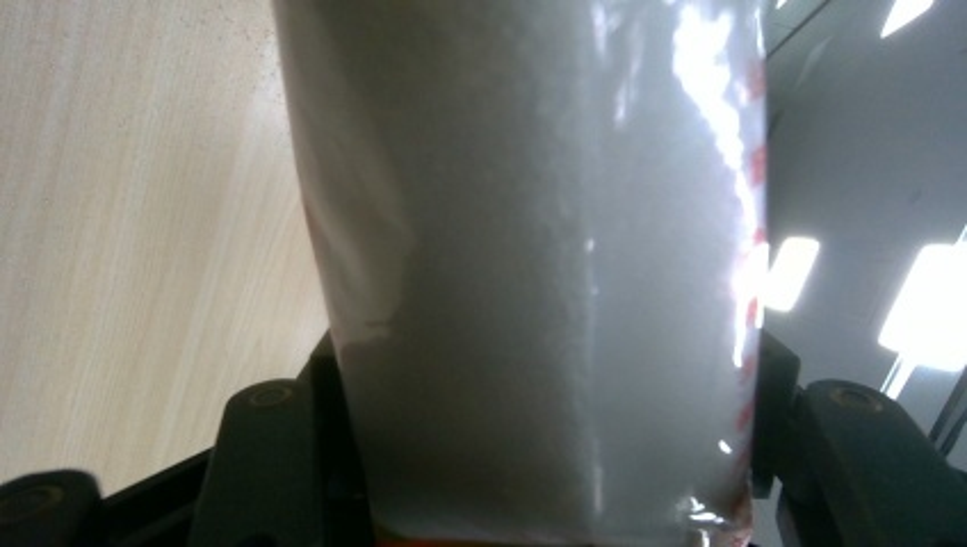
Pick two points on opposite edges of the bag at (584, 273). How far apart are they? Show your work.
Actual size ≈ 5.9 cm
Edge pixels: (320, 273), (760, 273)
Size in pixels = 760 - 320 = 440 px
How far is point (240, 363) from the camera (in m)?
0.320
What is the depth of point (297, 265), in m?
0.338
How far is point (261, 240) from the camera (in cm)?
28.6
